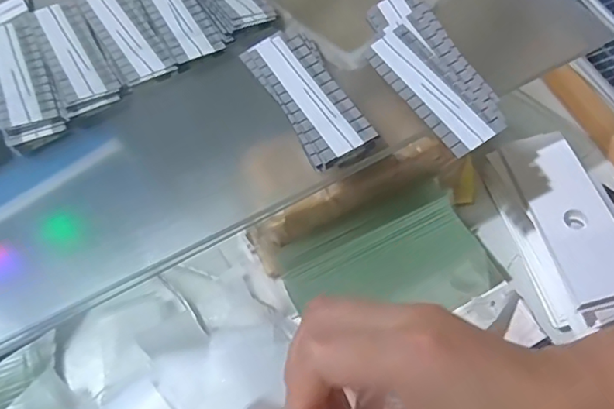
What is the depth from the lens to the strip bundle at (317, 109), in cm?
38.7
